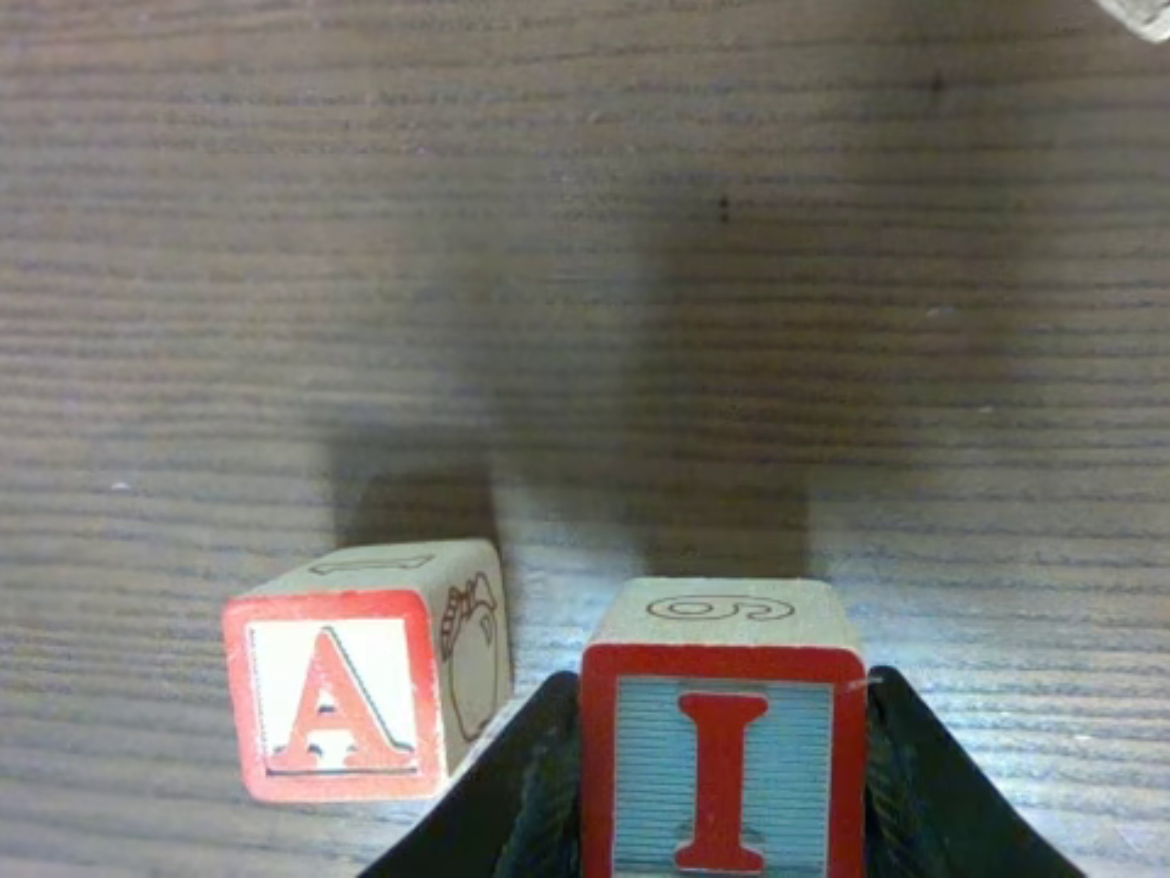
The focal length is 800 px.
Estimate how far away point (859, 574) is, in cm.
13.3
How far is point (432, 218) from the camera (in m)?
0.132
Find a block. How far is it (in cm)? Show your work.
Location: (340, 696)
Edge pixels: (229, 686), (511, 662)
Size in the image = √((511 − 229)² + (686 − 662)²) = 283 px
Physical size ≈ 4.1 cm
Depth = focal length × physical size / size in the image = 800 × 4.1 / 283 = 11.6 cm
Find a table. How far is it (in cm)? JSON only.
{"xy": [1090, 367], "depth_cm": 12.7}
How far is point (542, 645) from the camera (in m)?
0.138
